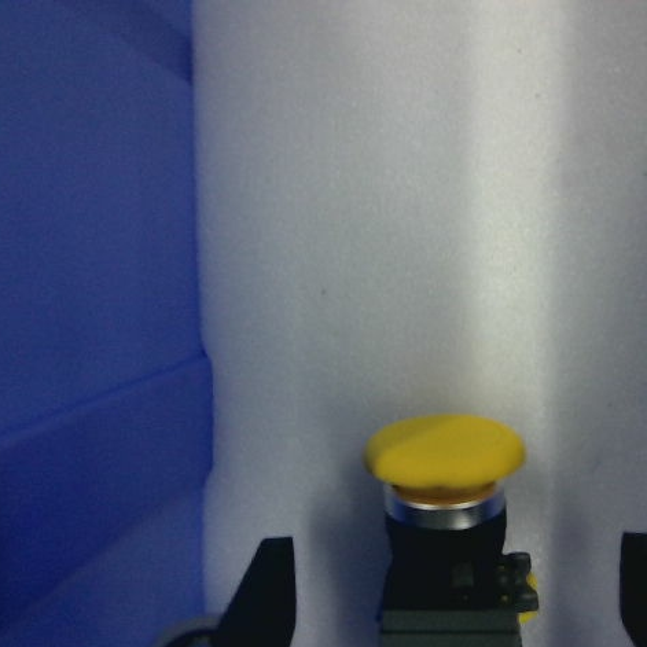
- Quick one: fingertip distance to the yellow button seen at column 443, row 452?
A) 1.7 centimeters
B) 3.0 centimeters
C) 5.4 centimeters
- B
